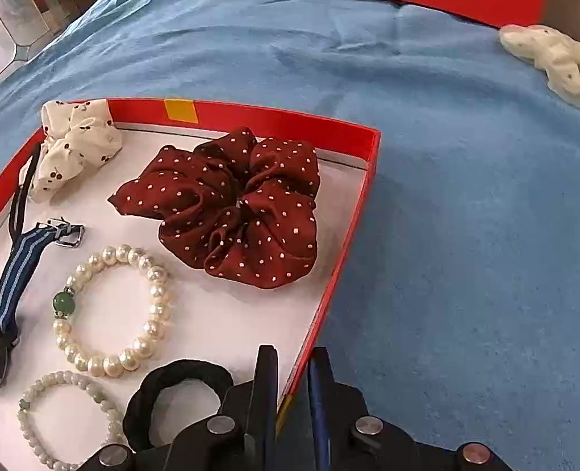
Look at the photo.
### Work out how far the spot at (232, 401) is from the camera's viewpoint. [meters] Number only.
0.088

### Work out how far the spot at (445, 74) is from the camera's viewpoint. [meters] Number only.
0.221

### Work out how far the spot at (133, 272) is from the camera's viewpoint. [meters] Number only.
0.164

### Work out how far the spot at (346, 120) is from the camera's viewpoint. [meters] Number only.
0.213

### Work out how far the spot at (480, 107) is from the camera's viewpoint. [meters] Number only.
0.205

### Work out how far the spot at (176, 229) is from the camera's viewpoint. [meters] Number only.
0.140

